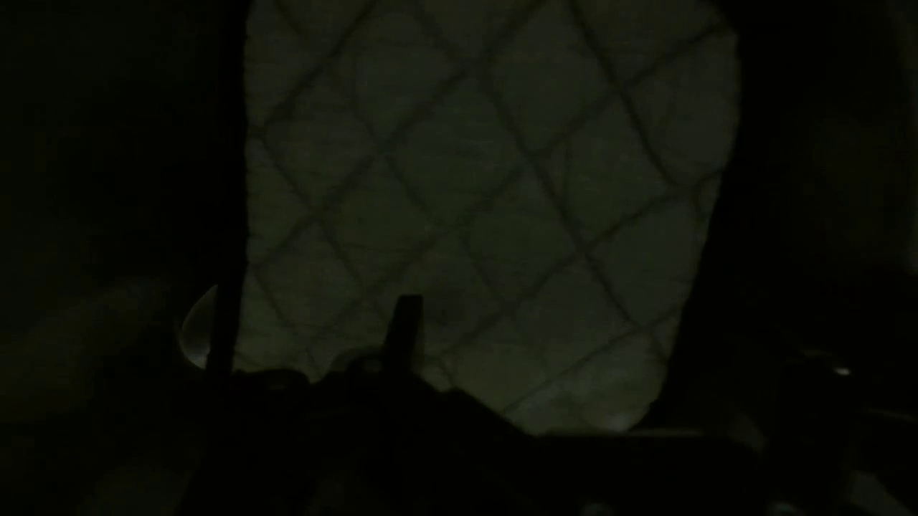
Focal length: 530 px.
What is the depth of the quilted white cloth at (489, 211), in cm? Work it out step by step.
Physical size ≈ 14.2 cm
Opposite edges: (249, 205), (707, 218)
Size in pixels = √((707 − 249)² + (218 − 205)²) = 458 px
Distance from the camera = focal length × physical size ÷ size in pixels = 530 × 14.2 ÷ 458 = 16.4 cm
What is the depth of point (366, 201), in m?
0.160
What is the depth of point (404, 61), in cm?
14.8
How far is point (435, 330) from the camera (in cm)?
17.1
